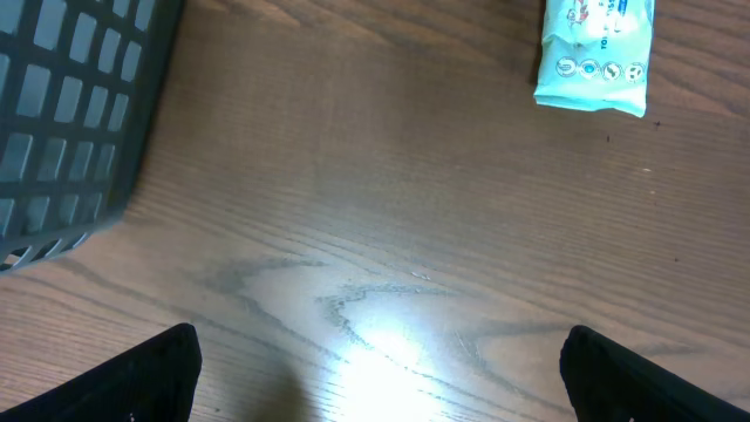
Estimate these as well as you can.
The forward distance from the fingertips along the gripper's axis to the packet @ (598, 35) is 21.3 centimetres.
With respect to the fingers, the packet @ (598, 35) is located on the right.
